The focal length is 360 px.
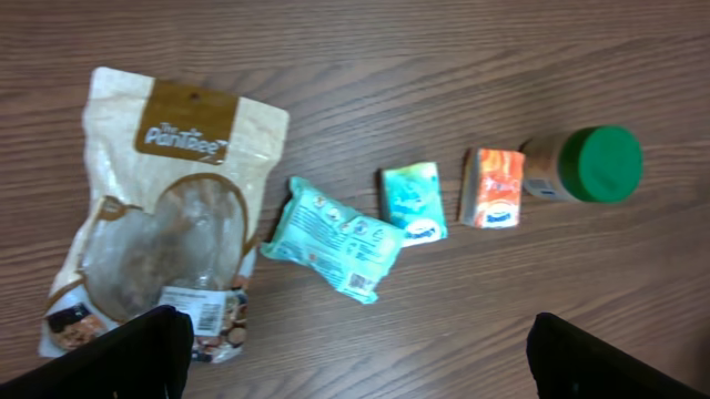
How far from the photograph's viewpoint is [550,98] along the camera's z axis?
15.00 inches

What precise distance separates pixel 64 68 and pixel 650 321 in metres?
0.66

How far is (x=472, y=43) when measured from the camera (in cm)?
36.0

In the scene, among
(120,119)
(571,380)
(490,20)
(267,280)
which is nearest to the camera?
(571,380)

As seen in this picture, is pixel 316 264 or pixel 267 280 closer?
pixel 316 264

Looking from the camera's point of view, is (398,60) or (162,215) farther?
(398,60)

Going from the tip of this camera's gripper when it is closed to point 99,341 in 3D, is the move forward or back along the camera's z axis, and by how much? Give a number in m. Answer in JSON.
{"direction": "back", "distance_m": 0.025}

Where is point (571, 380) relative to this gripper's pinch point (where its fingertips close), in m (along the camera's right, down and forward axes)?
(0.048, 0.006, -0.017)

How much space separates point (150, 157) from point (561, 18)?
1.387ft

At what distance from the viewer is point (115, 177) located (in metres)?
0.28

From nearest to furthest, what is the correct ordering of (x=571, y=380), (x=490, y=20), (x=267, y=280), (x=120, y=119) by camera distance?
(x=571, y=380) → (x=120, y=119) → (x=267, y=280) → (x=490, y=20)

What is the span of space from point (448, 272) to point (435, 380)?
0.12 m

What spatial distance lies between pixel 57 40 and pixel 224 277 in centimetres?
23.5

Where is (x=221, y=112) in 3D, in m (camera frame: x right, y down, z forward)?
(-0.112, -0.073, 0.299)

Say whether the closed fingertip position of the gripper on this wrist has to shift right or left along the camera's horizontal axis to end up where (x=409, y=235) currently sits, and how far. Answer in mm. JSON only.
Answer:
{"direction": "right", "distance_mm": 50}

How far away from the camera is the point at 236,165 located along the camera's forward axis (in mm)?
299

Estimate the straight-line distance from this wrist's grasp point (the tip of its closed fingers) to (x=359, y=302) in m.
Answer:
0.27

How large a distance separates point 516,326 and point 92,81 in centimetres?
46.6

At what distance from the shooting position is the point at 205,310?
29.2 centimetres

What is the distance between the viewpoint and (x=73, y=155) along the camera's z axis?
295mm

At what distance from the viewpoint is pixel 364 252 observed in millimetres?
323

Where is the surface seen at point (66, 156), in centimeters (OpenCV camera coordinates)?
(-23.9, -3.6, 29.4)

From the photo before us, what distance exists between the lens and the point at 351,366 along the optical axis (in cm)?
35.4

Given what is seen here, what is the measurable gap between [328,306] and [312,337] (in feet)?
0.11

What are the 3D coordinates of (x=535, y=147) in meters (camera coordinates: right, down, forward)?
(0.175, -0.051, 0.351)

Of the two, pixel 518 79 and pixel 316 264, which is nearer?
pixel 316 264

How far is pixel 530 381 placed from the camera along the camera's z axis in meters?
0.40
